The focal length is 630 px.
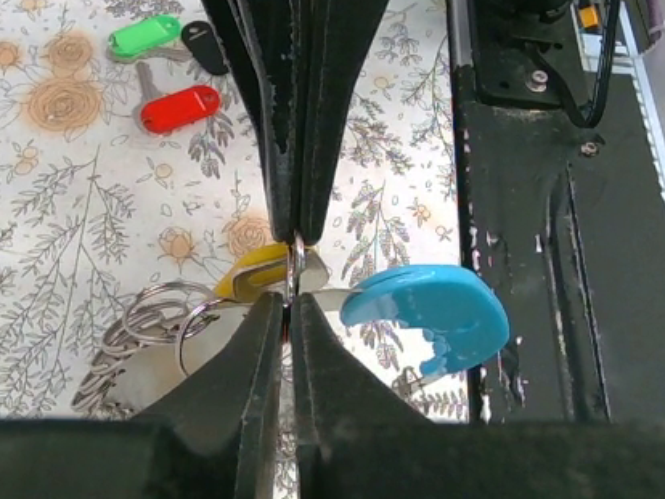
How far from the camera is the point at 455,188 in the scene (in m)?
0.362

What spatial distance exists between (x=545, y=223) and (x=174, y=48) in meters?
0.246

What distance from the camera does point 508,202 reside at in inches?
14.18

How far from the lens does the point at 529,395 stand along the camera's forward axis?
1.020 feet

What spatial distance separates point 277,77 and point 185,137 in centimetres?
24.5

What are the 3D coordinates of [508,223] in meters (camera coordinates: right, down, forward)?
(0.098, -0.015, 0.354)

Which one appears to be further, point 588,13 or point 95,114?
point 588,13

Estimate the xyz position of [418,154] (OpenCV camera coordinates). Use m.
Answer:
(0.050, -0.056, 0.369)

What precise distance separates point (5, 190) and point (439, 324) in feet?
0.847

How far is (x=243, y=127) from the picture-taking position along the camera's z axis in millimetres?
363

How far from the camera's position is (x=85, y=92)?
0.360m

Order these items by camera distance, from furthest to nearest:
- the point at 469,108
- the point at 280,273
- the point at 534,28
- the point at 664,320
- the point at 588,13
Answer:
1. the point at 588,13
2. the point at 534,28
3. the point at 469,108
4. the point at 664,320
5. the point at 280,273

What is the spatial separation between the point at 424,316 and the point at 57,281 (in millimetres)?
210

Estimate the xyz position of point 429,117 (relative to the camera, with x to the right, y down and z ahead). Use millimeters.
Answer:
(59, -81, 383)

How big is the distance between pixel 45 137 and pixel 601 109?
316 millimetres

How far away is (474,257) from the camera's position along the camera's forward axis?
34.2 cm

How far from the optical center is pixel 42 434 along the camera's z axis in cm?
3.4

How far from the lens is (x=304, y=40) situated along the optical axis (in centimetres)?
11.9

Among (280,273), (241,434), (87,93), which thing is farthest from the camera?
(87,93)

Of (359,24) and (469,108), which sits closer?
(359,24)

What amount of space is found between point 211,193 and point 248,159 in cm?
3.0

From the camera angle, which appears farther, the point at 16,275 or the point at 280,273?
the point at 16,275

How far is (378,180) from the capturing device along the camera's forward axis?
35.8 cm
